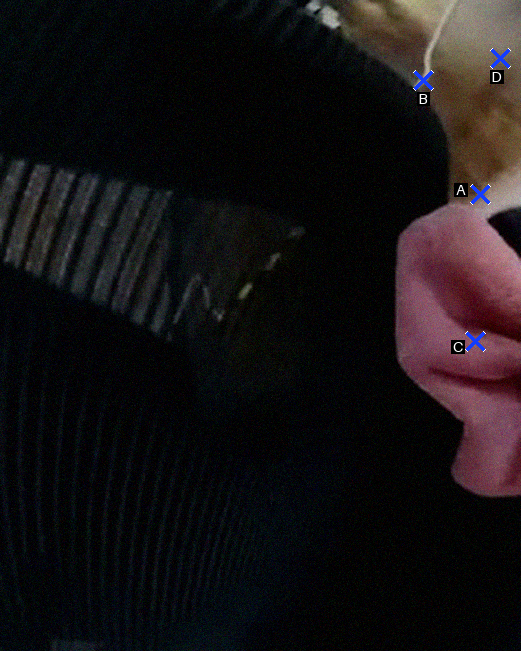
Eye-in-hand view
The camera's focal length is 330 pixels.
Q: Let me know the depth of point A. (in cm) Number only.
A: 59.6
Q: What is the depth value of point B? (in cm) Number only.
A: 79.0
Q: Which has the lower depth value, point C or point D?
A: point C
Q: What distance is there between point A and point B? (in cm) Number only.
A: 49.5
